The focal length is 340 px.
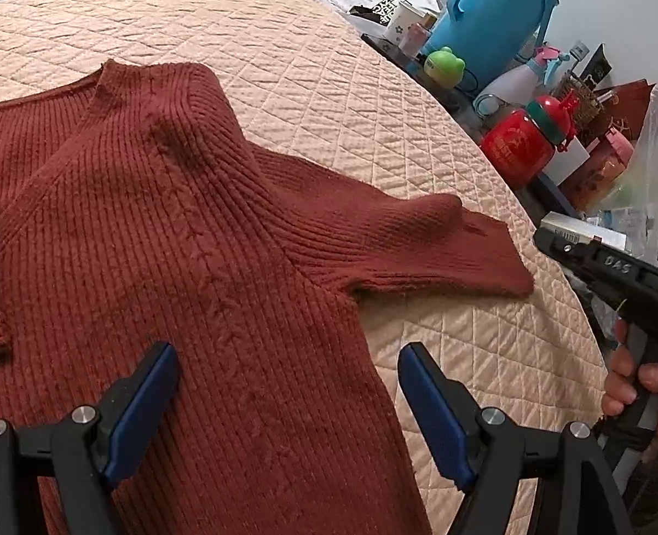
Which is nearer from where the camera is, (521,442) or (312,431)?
(521,442)

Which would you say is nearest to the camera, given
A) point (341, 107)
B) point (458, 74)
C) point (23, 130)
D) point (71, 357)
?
point (71, 357)

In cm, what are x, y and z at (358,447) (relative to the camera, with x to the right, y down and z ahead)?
(1.4, 7.3, 12.2)

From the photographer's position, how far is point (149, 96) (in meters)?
0.147

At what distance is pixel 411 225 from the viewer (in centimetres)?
19.0

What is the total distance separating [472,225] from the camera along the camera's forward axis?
23.8 centimetres

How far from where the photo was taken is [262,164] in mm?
170

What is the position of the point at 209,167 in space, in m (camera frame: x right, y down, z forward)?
(-0.053, -0.045, 0.139)

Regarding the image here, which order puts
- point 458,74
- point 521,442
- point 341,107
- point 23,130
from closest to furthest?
point 521,442, point 23,130, point 341,107, point 458,74

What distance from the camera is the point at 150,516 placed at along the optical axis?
0.251ft

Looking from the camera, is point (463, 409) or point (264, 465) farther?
point (264, 465)

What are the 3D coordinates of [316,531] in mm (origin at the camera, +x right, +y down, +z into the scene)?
(-1, 101, 99)

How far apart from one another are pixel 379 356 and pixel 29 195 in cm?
18.0

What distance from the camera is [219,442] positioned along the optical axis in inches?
3.97

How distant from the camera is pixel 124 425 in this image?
0.064 metres

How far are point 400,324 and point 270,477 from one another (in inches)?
4.05

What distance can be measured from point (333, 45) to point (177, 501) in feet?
1.363

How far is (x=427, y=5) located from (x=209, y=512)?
183.9 cm

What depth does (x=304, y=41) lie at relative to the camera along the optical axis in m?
0.300

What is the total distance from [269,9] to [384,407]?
1.391 ft

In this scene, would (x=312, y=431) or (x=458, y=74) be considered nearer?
(x=312, y=431)

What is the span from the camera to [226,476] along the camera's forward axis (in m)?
0.096

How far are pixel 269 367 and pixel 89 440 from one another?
0.073 m
